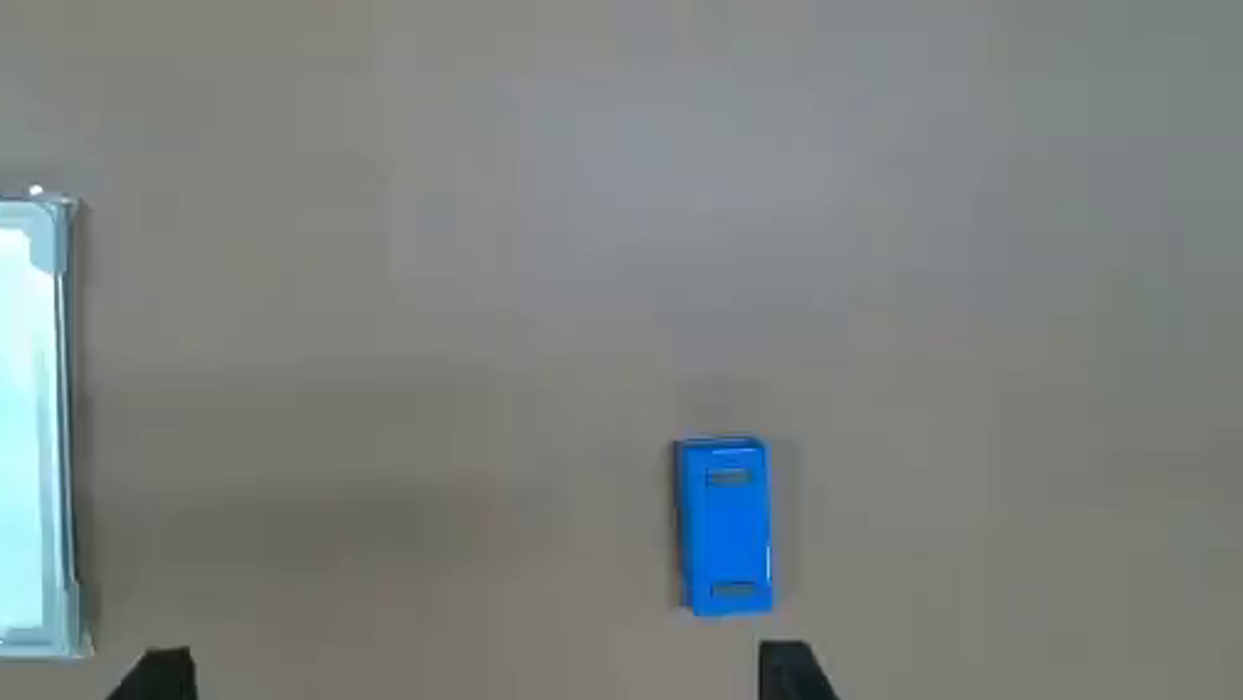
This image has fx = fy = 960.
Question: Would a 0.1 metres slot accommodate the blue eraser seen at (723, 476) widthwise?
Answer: yes

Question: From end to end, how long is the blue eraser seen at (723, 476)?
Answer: ~11.2 centimetres

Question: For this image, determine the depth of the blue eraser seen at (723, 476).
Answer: ~59.7 centimetres

